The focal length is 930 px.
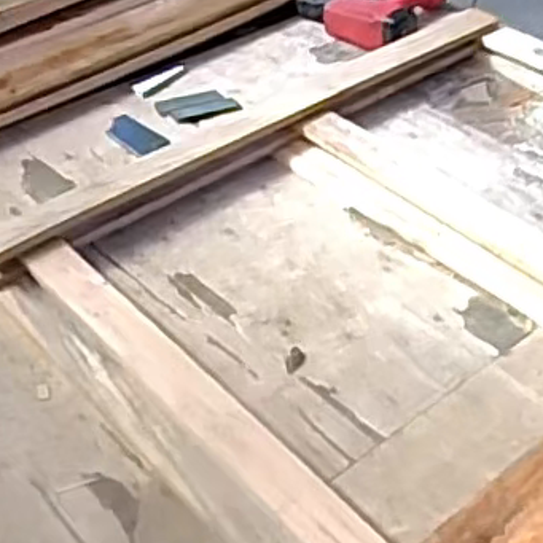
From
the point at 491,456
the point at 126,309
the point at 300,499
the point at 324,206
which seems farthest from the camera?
the point at 324,206

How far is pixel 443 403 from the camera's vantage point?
102.3cm

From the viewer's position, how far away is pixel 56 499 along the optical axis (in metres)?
0.933

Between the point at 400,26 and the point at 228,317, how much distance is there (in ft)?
2.363

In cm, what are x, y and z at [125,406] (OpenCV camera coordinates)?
(-15.8, 14.6, 100.2)

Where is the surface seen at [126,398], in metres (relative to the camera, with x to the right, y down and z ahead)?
(-0.157, 0.138, 1.009)

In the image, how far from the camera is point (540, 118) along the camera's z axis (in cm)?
148.7

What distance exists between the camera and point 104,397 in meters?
1.015

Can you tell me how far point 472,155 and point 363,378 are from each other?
50.4 cm

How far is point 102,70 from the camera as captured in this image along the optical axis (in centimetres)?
151.2

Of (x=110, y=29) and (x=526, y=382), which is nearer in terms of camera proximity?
(x=526, y=382)

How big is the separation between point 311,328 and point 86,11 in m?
0.878

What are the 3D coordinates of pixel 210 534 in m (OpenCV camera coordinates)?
(-0.057, 0.249, 0.886)

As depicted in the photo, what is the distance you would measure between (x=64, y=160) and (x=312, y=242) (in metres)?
0.401

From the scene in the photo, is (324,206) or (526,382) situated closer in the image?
(526,382)

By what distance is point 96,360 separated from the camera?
1052 millimetres

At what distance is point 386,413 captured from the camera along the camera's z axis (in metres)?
1.011

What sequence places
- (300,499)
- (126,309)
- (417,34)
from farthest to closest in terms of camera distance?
(417,34)
(126,309)
(300,499)

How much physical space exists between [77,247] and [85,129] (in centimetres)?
32.3

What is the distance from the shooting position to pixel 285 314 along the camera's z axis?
1.130m

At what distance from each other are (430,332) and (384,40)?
2.209 ft

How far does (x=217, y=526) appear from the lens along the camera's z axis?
0.889 meters

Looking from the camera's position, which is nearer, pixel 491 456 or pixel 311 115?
pixel 491 456
